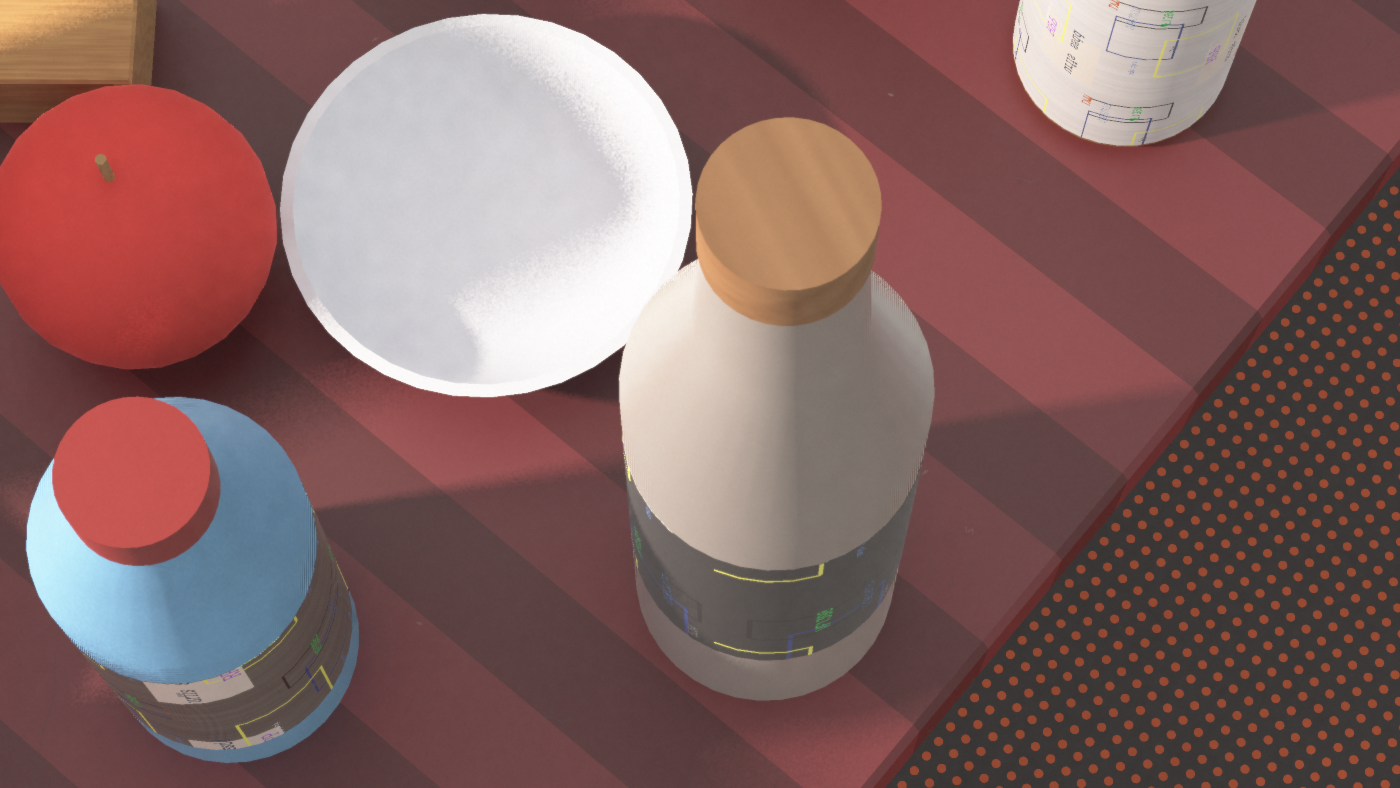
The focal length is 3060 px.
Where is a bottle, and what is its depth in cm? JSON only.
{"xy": [194, 576], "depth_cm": 59.5}
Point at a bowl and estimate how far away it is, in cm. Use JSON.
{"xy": [485, 205], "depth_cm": 73.6}
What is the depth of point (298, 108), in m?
0.75
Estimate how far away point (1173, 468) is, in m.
1.39
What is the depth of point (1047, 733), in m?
1.35
